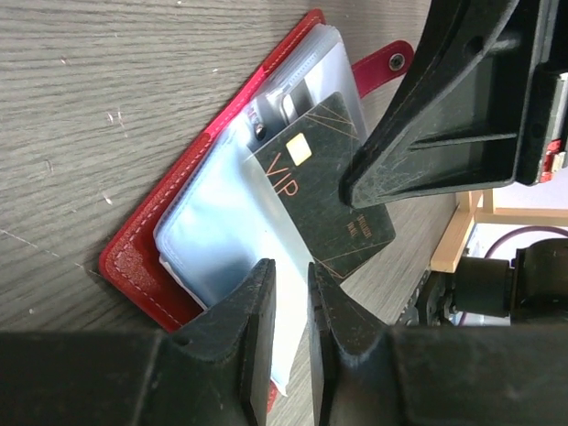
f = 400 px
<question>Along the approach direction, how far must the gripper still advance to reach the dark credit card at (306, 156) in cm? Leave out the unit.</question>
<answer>4.4</answer>
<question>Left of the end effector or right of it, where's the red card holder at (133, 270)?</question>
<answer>left</answer>
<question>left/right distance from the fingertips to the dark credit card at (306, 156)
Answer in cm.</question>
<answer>right: 0.6</answer>
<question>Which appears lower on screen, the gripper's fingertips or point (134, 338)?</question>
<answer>point (134, 338)</answer>
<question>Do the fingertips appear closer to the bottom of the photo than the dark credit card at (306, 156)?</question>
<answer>yes</answer>
